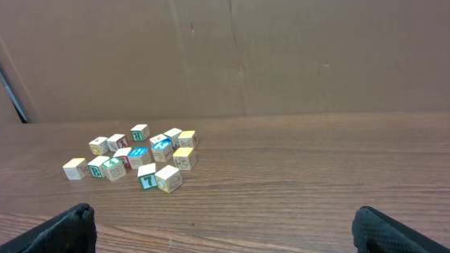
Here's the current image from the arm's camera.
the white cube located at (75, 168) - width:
4.1 cm
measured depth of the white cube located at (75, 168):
49.1 cm
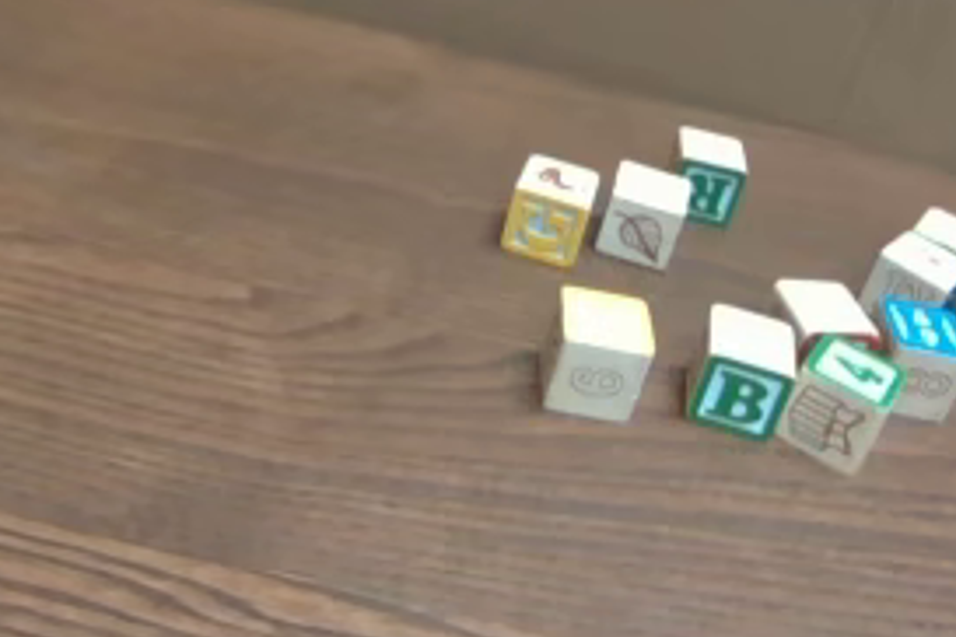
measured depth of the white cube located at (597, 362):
37.0 cm
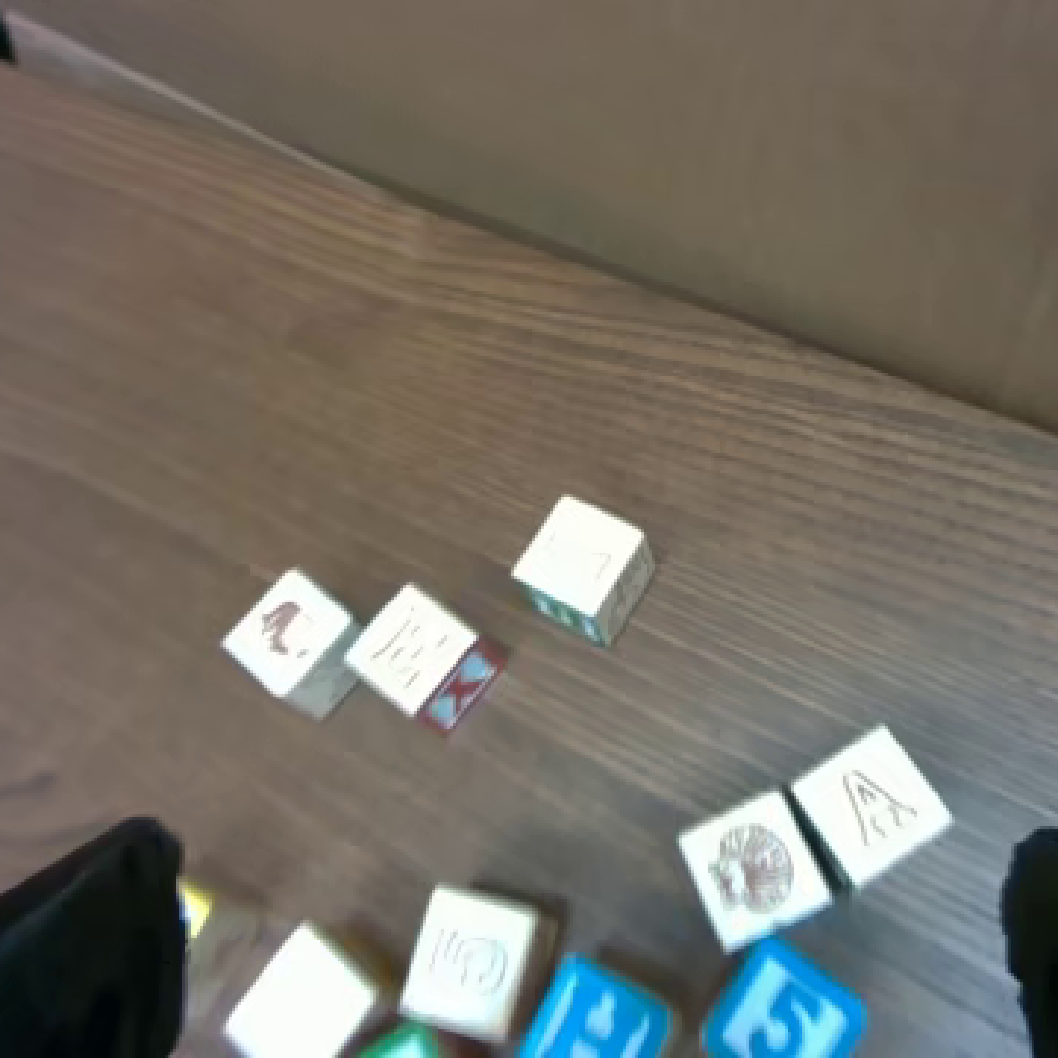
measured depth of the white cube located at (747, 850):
24.2 cm
